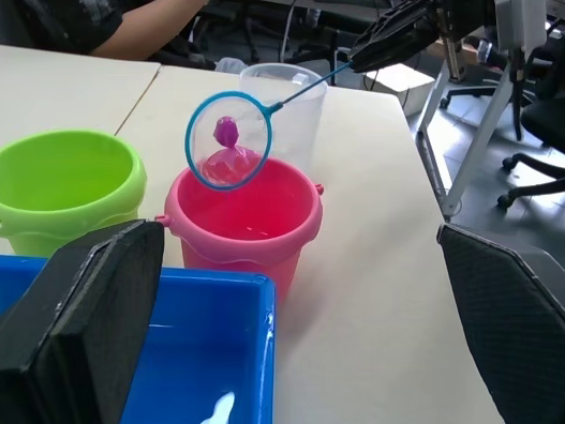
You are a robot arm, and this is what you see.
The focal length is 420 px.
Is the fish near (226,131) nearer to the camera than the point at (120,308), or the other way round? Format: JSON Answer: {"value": "point at (120,308)"}
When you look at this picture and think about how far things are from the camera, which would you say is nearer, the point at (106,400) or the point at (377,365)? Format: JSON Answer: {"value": "point at (106,400)"}
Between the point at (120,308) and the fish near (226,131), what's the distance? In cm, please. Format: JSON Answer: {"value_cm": 23.9}
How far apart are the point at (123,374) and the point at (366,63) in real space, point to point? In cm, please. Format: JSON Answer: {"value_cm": 31.1}
